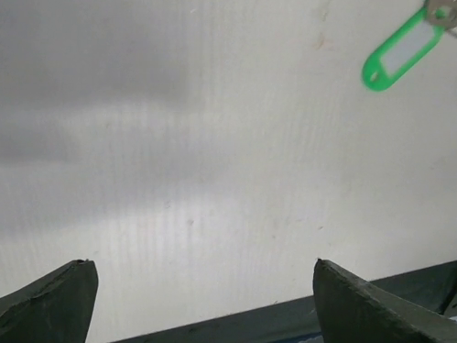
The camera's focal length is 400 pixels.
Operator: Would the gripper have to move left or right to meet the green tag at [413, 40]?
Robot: Right
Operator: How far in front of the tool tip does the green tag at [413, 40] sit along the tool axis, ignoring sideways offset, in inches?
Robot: Approximately 4.4 inches
